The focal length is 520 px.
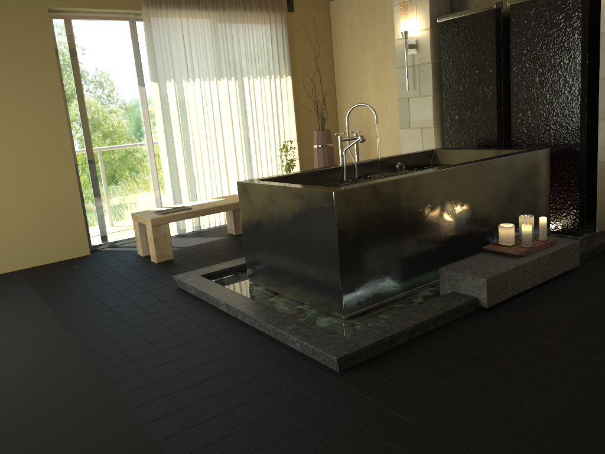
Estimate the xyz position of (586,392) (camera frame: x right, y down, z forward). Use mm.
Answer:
(1115, 680, 2058)

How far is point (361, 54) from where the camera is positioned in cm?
624

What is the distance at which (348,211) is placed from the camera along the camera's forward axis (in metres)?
2.86

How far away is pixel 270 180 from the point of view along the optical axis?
12.1ft

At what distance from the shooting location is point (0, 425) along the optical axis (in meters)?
2.20

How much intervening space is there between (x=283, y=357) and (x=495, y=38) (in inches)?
134

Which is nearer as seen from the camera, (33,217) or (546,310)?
(546,310)

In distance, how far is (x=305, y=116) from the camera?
650cm

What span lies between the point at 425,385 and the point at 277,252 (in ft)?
4.67

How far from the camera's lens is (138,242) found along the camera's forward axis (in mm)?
4906

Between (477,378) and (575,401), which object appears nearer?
(575,401)

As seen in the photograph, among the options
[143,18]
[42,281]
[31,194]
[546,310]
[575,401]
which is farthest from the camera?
[143,18]

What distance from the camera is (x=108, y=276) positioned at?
14.2 feet

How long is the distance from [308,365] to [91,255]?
11.1 feet

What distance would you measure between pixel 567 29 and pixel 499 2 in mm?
686

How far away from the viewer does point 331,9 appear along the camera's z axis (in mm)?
6525

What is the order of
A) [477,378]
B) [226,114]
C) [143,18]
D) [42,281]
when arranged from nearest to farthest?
[477,378]
[42,281]
[143,18]
[226,114]

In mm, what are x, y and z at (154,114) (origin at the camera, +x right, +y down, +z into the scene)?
(-1581, -1117, 5597)

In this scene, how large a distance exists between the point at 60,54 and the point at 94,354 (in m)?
3.37

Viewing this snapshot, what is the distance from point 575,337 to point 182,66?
14.7 ft

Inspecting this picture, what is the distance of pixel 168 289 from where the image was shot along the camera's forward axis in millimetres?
3840

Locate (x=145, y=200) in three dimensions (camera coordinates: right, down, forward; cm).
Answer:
(-168, -20, 561)
